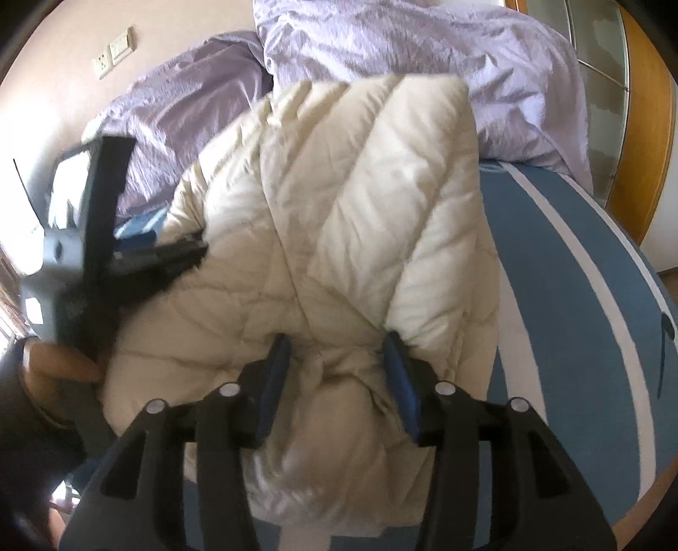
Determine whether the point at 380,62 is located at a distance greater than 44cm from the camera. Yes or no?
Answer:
No
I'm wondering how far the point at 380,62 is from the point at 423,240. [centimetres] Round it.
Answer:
34
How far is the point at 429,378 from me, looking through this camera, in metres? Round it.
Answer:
0.08
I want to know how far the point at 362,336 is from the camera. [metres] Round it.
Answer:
0.11
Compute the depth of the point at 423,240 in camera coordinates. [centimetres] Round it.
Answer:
10
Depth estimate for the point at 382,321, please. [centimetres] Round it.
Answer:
11
